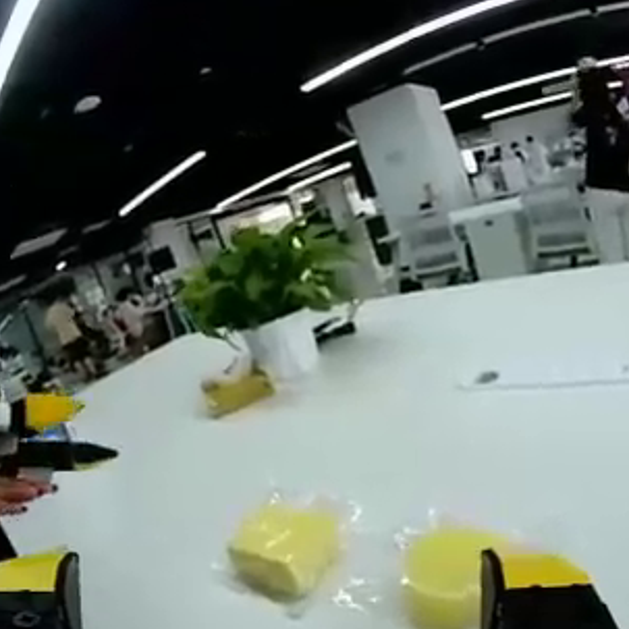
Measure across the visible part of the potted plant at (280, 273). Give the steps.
True span ≈ 27.6 cm
Edge pixels: (241, 336), (311, 225)
Apparent span = √((311 − 241)² + (336 − 225)²) = 131 px
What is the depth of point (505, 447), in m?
0.430
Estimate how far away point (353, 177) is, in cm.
536.8
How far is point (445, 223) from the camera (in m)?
3.281
